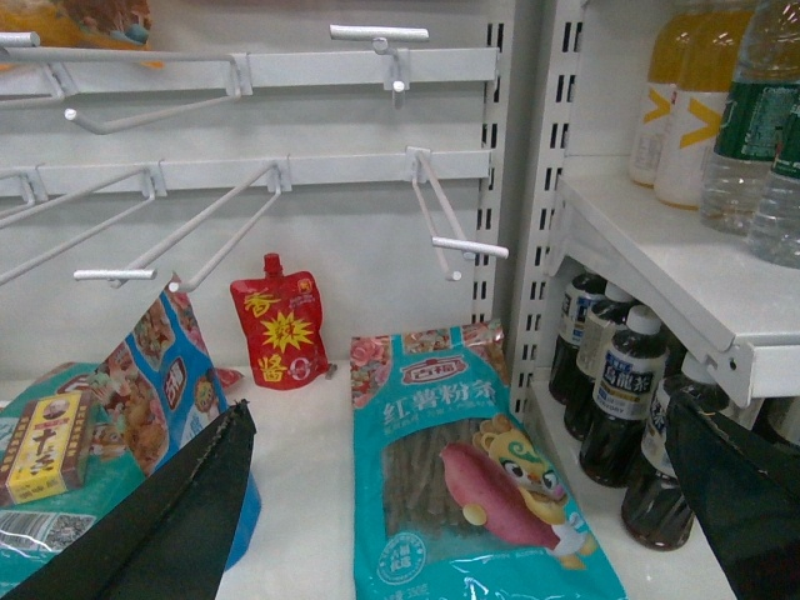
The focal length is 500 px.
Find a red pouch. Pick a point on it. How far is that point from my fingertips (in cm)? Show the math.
Where the fingertips would meet: at (455, 427), depth ≈ 10.0 cm
Red pouch: at (279, 306), depth ≈ 59.0 cm
Forward = object depth - fingertip depth = 59.0 - 10.0 = 49.0 cm
Right of the fingertips ≈ -16.4 cm
Down from the fingertips ≈ -3.1 cm
Distance = sqrt(forward^2 + right^2 + down^2) = sqrt(49.0^2 + (-16.4)^2 + (-3.1)^2) = 51.8 cm
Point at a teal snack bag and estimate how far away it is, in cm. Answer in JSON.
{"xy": [468, 513], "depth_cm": 41.7}
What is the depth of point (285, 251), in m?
0.607
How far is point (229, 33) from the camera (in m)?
0.480
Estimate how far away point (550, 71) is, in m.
0.534
